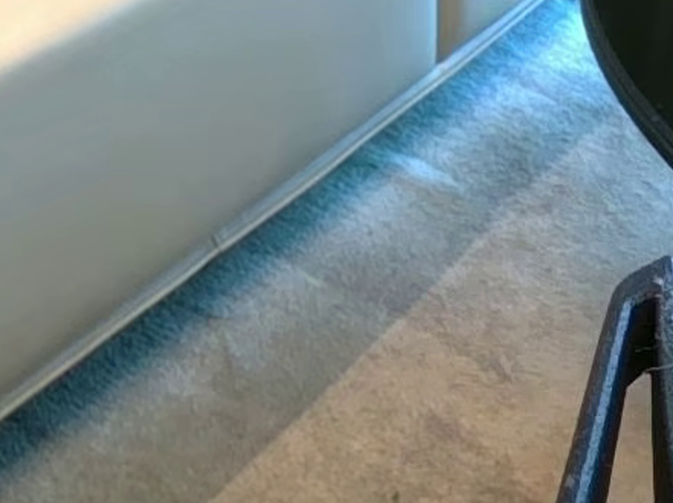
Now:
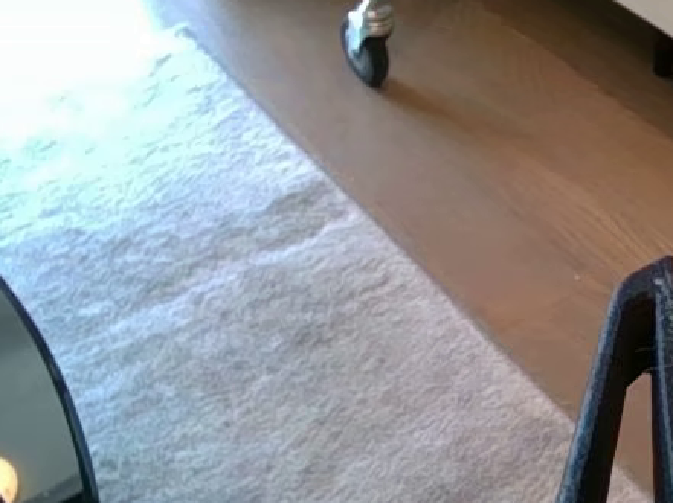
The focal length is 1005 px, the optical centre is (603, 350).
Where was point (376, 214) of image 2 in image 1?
out of view
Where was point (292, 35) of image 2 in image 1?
out of view
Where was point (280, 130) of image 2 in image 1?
out of view
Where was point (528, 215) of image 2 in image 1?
out of view
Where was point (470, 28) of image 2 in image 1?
out of view
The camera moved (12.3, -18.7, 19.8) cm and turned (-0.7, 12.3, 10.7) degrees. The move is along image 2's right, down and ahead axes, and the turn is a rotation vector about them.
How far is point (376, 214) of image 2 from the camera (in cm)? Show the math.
In image 1: out of view, so can't triangulate
Estimated depth ~ 123.0 cm
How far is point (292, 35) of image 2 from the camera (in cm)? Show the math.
In image 1: out of view, so can't triangulate
Estimated depth ~ 148.9 cm
